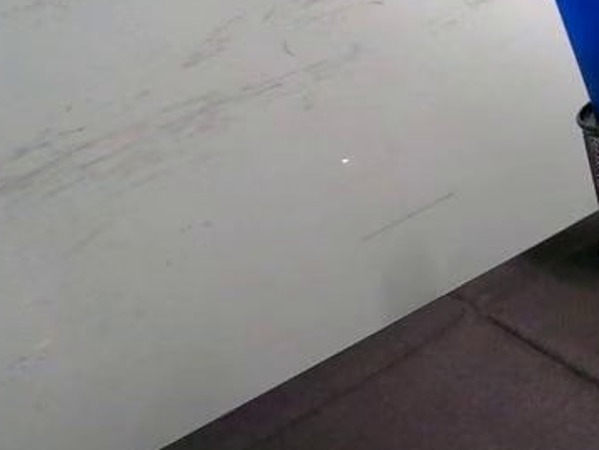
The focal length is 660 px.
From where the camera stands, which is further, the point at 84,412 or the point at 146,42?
the point at 84,412

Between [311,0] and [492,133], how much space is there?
0.809 ft

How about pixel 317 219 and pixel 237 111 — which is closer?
pixel 237 111

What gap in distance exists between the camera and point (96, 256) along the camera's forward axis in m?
0.66

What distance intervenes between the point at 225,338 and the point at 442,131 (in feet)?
1.06

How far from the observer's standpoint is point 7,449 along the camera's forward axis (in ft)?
2.23

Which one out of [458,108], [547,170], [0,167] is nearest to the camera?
[0,167]

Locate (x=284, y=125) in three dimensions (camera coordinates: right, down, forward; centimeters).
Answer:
(-1.5, -9.9, 67.0)

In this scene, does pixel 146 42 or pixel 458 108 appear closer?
pixel 146 42

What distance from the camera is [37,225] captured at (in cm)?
63.4

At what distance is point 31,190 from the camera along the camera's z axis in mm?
625

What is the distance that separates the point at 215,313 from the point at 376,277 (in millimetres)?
183

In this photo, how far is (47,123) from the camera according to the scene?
0.61 metres

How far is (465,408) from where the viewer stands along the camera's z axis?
346 mm

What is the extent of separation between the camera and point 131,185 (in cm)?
64.7

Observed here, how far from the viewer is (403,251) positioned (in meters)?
0.74

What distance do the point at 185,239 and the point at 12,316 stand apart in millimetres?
182

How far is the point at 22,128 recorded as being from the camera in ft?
2.00

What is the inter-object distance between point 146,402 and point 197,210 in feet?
0.71

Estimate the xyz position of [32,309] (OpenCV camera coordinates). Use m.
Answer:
(-0.260, 0.083, 0.652)

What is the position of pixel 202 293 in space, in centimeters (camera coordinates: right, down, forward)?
(-10.1, 7.1, 69.2)

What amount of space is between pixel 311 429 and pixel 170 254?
0.33 metres

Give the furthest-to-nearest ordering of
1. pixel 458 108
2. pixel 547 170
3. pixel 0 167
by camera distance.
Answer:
pixel 547 170
pixel 458 108
pixel 0 167
